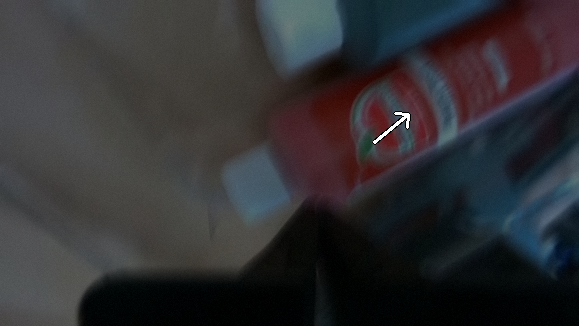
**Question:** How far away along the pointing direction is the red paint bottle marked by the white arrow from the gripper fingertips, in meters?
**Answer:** About 0.017 m along the axis.

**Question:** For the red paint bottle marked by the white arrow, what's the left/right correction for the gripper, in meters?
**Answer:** That's 0.035 m right.

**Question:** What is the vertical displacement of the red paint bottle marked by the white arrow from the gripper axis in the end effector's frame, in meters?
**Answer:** Should be 0.034 m up.

